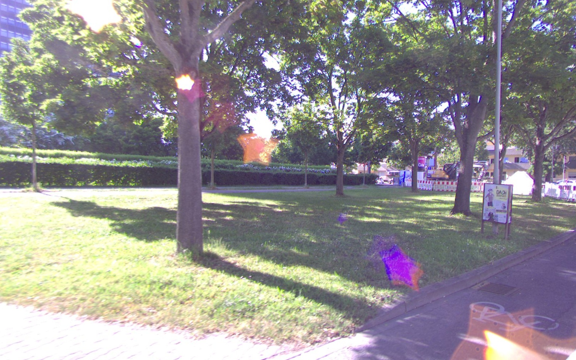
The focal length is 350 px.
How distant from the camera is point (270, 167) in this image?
136 feet

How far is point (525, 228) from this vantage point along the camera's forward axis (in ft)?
30.5

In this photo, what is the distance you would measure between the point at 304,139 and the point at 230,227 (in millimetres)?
18332

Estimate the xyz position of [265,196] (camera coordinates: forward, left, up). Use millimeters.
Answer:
(20198, 1272, -890)

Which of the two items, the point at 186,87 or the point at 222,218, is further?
the point at 222,218

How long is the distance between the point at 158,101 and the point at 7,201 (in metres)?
8.72

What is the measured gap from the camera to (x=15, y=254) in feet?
19.0

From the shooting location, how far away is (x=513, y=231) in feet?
27.3

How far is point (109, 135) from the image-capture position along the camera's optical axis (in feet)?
133

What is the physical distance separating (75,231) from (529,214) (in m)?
14.5

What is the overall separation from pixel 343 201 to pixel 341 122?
405 cm

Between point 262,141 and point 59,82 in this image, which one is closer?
point 59,82

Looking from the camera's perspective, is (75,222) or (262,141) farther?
(262,141)

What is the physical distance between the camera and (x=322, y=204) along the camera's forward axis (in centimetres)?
1576

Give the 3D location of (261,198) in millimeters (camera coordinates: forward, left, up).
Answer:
(19140, 1397, -949)

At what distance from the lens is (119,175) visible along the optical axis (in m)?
23.4

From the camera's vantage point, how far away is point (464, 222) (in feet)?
34.4

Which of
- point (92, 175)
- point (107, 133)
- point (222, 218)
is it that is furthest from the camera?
point (107, 133)

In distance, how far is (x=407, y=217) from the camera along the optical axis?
11472 mm

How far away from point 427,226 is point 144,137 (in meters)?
37.4

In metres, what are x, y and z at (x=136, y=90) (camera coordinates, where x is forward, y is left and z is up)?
(9.03, 3.80, 2.16)

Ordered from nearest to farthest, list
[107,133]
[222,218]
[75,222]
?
[75,222]
[222,218]
[107,133]

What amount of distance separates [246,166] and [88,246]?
108ft
